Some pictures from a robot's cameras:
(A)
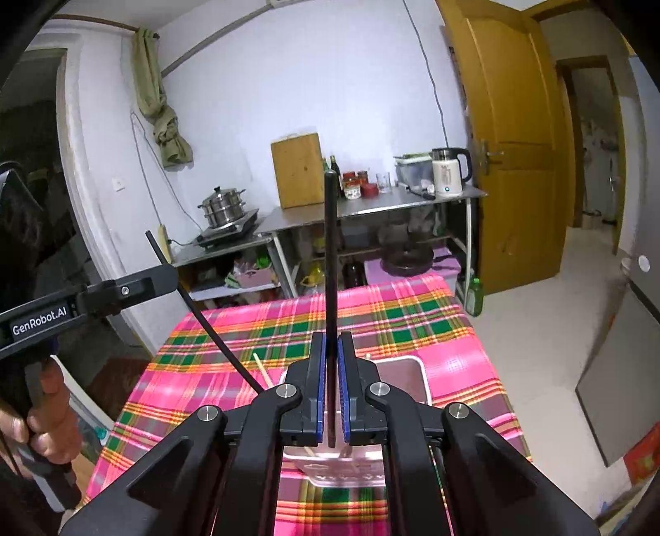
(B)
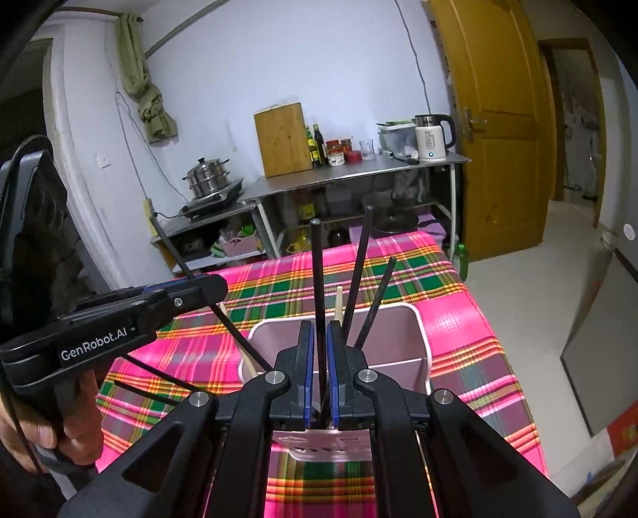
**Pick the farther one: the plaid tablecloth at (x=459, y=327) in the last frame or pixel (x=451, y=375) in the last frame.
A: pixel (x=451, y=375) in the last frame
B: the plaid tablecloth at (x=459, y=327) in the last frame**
B

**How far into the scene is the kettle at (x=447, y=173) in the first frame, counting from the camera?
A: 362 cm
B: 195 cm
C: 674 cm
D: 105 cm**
D

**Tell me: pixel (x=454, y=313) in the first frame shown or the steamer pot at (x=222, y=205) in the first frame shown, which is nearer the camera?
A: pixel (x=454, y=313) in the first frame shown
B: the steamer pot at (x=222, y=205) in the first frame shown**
A

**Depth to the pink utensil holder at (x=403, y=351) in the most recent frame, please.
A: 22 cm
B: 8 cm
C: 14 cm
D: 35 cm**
A

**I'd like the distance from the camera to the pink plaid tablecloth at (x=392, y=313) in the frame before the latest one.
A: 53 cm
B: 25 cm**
A

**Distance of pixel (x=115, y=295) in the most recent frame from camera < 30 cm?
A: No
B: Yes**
B

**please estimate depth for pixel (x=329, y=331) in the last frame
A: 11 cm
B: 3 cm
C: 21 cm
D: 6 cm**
A

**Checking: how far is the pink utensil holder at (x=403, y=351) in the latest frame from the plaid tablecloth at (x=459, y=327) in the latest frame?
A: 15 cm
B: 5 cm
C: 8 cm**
A

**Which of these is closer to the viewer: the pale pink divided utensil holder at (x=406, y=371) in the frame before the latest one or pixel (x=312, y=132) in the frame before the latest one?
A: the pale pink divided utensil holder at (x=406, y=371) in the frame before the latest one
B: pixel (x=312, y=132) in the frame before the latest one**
A

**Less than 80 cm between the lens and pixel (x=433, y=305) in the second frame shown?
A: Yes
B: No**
A

